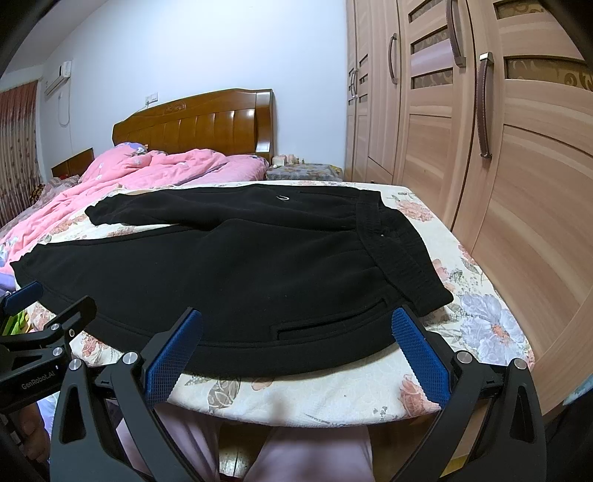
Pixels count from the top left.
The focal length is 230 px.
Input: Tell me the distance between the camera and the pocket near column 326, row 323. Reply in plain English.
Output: Around 22.7 centimetres.
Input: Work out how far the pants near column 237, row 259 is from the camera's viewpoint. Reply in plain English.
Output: Close to 30.7 centimetres.
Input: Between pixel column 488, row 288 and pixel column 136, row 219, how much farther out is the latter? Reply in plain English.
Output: 17.6 centimetres more distance.
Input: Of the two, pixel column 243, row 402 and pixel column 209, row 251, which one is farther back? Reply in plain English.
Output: pixel column 209, row 251
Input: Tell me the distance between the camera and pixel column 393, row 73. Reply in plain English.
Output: Maybe 57.5 centimetres.
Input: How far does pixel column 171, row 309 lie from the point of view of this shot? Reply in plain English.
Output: It's 23.6 centimetres away.
